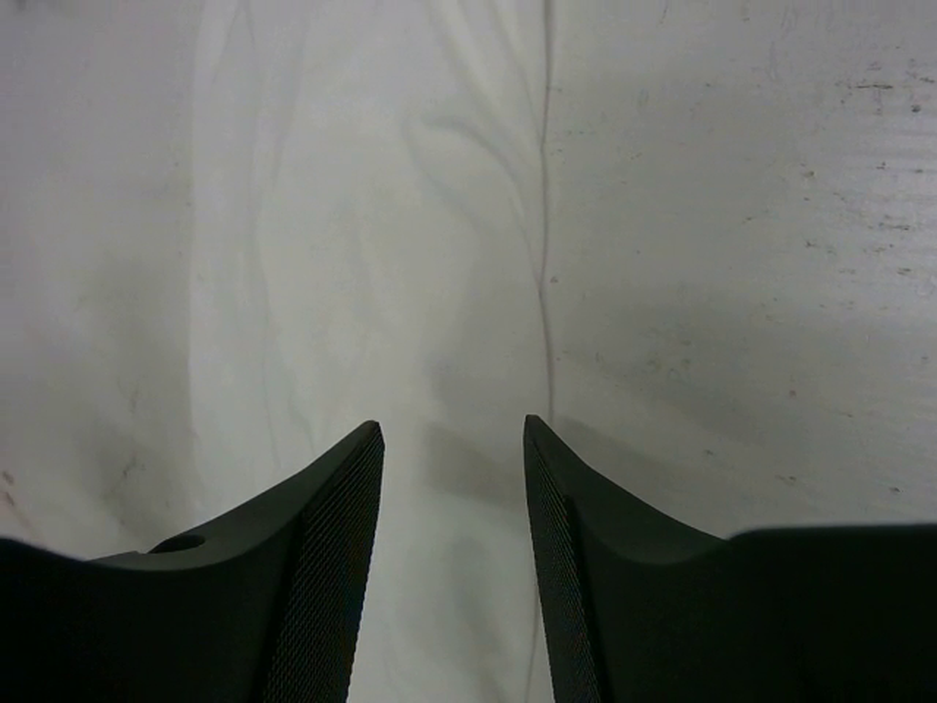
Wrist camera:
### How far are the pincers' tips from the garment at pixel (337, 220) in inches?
About 4.3 inches

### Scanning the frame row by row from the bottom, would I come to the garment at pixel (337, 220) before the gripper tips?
No

